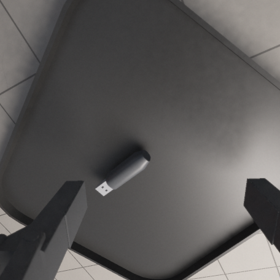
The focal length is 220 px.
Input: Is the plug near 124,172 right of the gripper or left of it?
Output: left
